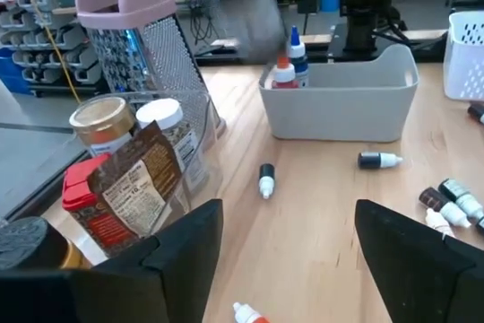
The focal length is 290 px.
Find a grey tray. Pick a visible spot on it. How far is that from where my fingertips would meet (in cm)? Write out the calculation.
Where the fingertips would meet: pixel (291, 214), depth ~ 11.0 cm
Grey tray: pixel (343, 99), depth ~ 33.1 cm
Ahead = object depth - fingertip depth = 33.1 - 11.0 = 22.1 cm
Right of the fingertips ~ 8.0 cm
Down from the fingertips ~ -9.3 cm
Straight-line distance = sqrt(ahead**2 + right**2 + down**2) = sqrt(22.1**2 + 8.0**2 + (-9.3)**2) = 25.3 cm
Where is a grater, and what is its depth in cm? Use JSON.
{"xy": [146, 45], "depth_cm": 32.4}
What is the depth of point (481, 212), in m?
0.26
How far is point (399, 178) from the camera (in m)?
0.33
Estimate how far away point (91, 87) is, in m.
2.63
